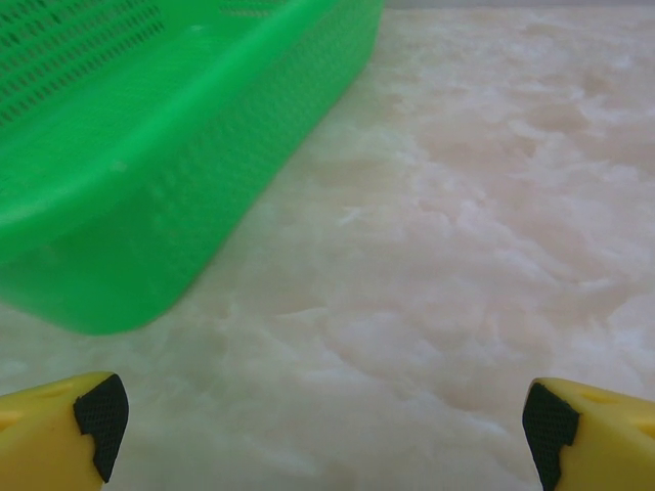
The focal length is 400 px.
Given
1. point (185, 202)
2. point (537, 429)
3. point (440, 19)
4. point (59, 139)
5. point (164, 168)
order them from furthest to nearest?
point (440, 19) → point (59, 139) → point (185, 202) → point (164, 168) → point (537, 429)

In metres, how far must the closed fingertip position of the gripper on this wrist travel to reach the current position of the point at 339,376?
0.066

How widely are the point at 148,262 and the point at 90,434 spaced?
7.7cm

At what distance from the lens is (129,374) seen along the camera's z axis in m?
0.165

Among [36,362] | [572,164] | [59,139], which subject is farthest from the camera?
[59,139]

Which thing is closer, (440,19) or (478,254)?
(478,254)

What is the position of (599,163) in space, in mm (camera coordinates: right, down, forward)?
(159, -49, 228)

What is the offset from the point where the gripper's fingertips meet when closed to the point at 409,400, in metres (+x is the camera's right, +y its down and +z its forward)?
(0.032, 0.022, 0.055)

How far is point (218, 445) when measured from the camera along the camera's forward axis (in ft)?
0.472

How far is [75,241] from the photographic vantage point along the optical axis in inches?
4.47

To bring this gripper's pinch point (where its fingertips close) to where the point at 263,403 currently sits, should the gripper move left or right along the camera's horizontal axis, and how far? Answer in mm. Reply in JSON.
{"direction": "left", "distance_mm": 23}

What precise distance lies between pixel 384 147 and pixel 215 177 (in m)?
0.127

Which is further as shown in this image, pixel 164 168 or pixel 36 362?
pixel 36 362

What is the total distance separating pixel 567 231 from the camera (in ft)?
0.645

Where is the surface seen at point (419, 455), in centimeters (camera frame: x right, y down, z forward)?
(3.4, 7.1, 13.7)

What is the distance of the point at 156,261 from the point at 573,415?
0.137m

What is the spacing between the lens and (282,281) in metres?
0.190

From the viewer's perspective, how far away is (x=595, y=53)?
31.2 cm

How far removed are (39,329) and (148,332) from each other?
0.177 ft

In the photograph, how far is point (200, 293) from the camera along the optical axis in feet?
0.624

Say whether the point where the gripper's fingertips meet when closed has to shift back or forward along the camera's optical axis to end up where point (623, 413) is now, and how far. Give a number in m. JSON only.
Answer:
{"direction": "back", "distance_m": 0.021}

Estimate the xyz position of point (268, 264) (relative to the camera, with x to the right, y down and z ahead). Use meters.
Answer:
(-0.026, 0.008, 0.198)

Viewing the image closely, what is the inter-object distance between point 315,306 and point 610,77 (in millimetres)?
282

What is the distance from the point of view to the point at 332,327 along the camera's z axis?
17.2cm

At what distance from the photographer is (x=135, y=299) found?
15.7 centimetres

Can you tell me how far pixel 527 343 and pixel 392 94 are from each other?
206mm

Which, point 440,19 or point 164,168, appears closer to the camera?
point 164,168
